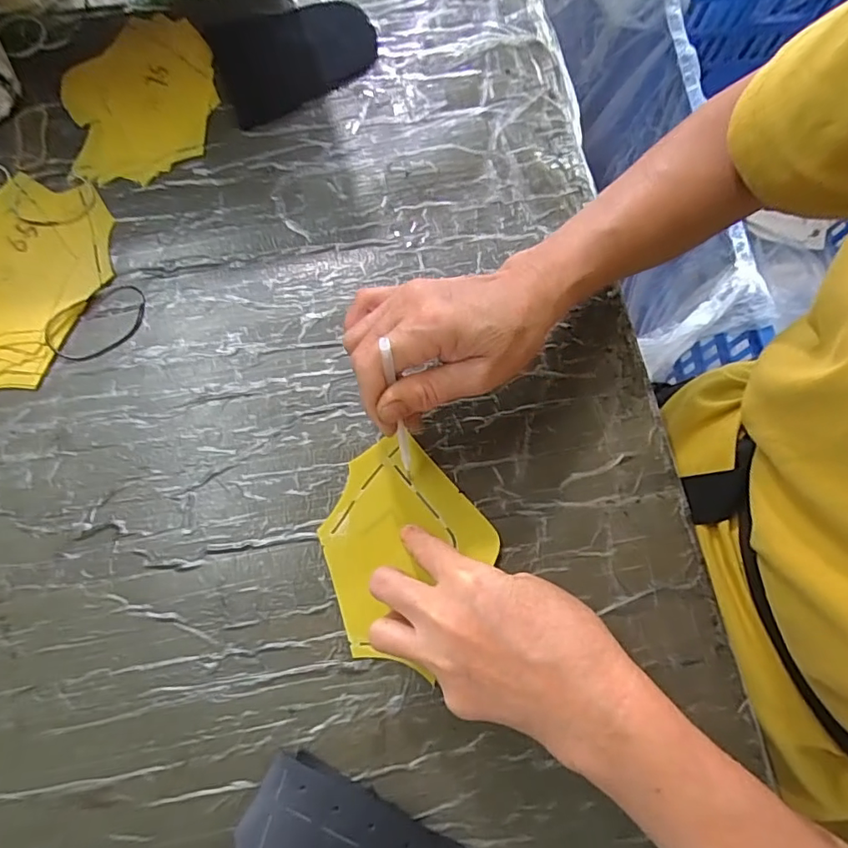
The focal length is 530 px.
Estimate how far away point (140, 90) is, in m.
0.41
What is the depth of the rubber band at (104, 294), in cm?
37.0
